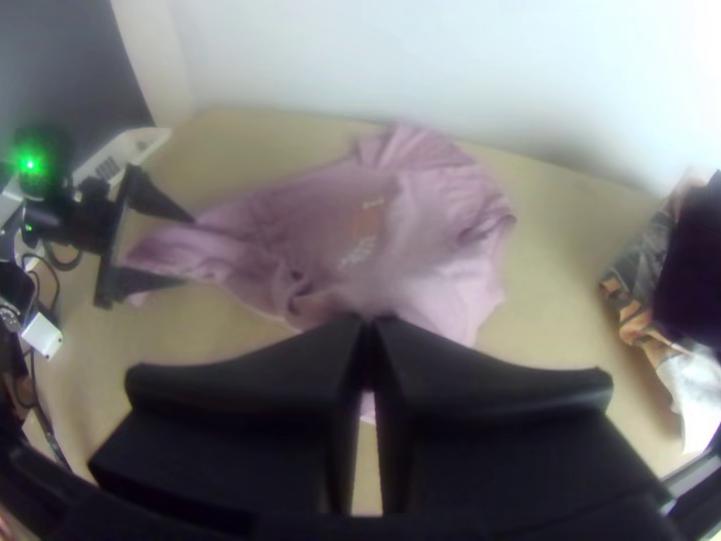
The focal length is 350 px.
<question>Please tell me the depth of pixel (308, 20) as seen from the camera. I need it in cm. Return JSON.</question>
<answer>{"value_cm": 62}</answer>
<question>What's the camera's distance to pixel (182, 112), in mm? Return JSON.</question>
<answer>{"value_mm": 1205}</answer>
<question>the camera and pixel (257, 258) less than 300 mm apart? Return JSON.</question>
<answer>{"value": false}</answer>
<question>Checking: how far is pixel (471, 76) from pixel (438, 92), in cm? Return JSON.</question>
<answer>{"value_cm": 8}</answer>
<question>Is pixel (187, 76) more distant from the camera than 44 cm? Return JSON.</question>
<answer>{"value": true}</answer>
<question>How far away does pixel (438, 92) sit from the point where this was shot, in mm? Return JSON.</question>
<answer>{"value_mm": 622}</answer>
